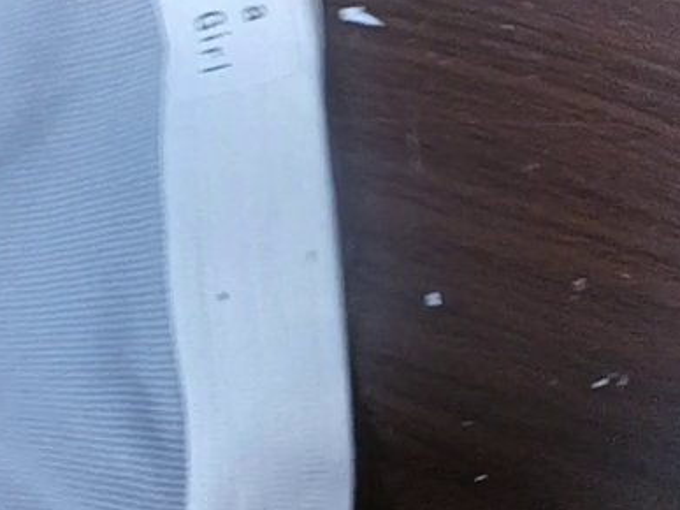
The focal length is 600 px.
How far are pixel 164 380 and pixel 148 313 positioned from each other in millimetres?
16

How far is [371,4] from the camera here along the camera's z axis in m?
0.13

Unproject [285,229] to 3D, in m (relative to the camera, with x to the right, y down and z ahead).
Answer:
(-0.011, -0.005, 0.124)

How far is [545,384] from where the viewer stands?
0.12 meters

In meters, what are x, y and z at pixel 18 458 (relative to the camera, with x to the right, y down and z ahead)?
(-0.082, 0.053, 0.132)

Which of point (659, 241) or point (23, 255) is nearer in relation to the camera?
point (659, 241)

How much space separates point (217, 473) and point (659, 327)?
0.10 meters

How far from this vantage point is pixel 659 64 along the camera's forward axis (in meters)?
0.12

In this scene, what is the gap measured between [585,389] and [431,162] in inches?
2.25

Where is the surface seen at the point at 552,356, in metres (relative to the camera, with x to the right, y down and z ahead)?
(0.044, 0.021, 0.116)

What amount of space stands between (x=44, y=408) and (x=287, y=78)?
99 mm

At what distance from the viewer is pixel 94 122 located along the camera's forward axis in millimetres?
135

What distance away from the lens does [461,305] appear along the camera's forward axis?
0.12m

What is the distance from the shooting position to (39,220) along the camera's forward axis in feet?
0.44

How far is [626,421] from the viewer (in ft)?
0.37

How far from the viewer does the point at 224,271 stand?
12.5 cm

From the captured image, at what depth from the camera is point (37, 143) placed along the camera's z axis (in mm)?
137

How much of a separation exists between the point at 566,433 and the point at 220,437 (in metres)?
0.07
